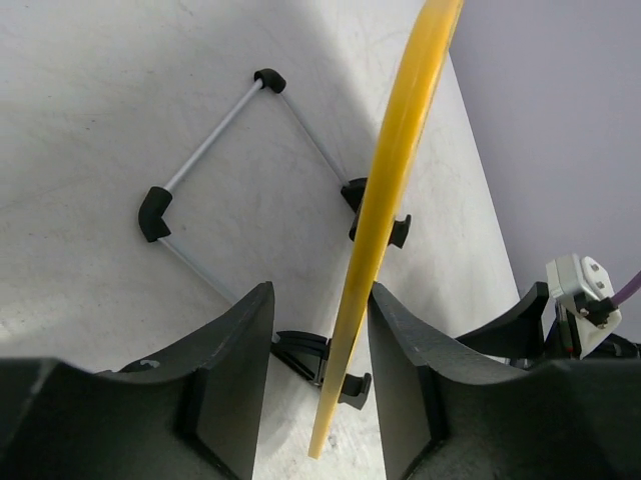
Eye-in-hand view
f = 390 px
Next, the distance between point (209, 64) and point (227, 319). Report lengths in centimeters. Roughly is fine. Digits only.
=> 17
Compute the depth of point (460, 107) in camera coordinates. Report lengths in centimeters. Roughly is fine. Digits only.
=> 71
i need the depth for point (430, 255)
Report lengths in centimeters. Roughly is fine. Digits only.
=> 45
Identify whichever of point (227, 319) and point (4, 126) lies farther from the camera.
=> point (4, 126)
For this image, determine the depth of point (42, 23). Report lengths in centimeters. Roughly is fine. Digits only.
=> 16
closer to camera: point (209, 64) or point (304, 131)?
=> point (209, 64)
